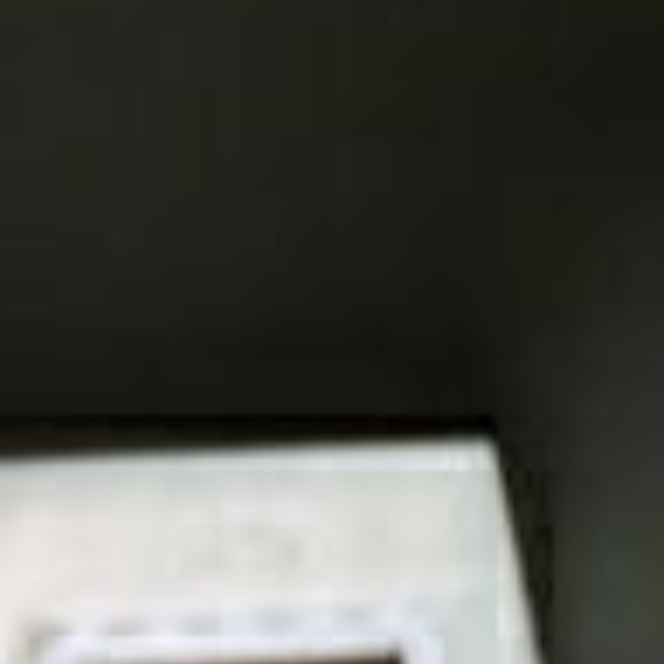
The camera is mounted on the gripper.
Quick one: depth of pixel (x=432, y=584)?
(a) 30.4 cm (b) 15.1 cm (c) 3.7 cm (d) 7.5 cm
d

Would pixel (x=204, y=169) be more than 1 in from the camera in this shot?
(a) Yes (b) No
a

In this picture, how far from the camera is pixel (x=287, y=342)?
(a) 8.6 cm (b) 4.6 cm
a

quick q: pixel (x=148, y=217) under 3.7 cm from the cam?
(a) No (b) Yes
a

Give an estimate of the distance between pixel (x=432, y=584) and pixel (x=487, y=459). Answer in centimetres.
1.3 cm.

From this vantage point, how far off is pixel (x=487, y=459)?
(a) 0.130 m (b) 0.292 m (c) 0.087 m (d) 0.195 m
c

